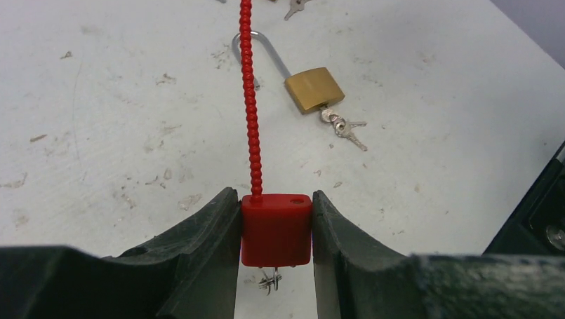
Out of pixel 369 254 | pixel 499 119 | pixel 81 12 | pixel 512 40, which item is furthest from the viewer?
pixel 512 40

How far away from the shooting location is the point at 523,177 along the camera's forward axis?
15.29 inches

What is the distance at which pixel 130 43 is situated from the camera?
32.4cm

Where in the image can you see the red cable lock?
(276, 233)

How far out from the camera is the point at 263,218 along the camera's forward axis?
0.133m

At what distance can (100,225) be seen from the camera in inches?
9.70

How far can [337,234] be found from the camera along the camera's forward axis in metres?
0.088

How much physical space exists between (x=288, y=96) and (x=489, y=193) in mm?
271

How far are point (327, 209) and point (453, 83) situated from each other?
0.410 metres

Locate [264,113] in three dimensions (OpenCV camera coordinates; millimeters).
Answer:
(-20, -50, 329)

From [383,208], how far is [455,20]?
378 millimetres

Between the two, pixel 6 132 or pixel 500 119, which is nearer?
pixel 6 132

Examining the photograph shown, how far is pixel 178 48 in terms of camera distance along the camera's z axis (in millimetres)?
336

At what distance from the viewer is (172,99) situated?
1.013ft

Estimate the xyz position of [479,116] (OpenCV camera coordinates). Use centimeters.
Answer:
(27.4, -5.9, 41.4)

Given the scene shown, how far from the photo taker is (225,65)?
0.343m

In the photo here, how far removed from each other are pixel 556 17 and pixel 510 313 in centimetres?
73.8

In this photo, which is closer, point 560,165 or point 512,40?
point 560,165
